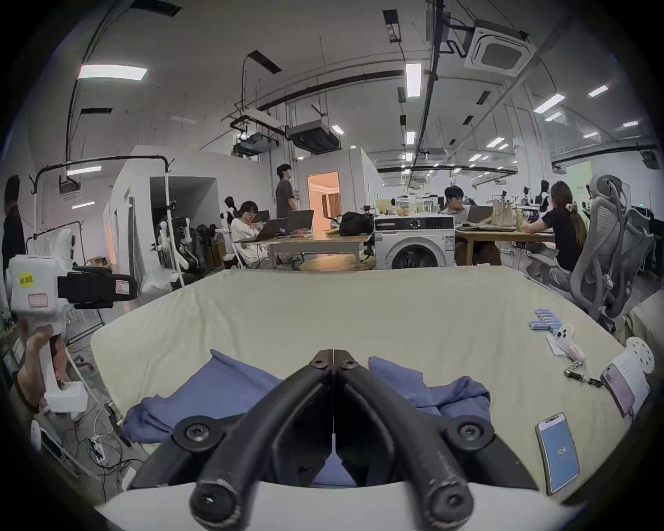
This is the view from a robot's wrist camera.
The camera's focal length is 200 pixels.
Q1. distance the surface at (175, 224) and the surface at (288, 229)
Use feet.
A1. Around 7.5 ft

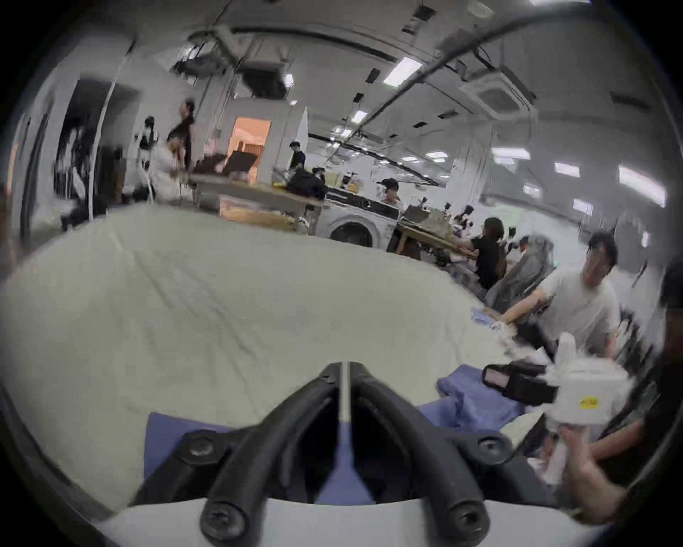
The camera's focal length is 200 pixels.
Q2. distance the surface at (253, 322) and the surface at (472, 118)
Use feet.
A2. Around 27.5 ft

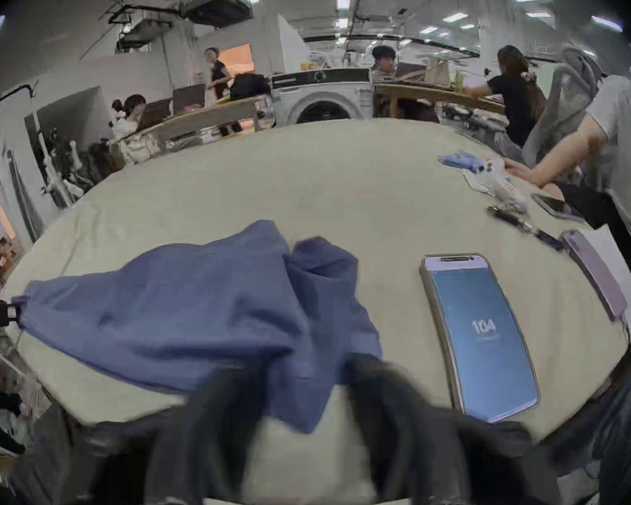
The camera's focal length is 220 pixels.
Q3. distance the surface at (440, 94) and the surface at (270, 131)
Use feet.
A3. Around 3.4 ft

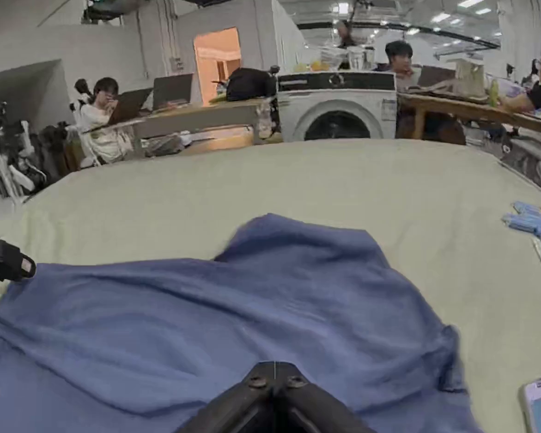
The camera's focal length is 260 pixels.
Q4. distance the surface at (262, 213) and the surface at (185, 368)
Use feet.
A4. Around 1.0 ft

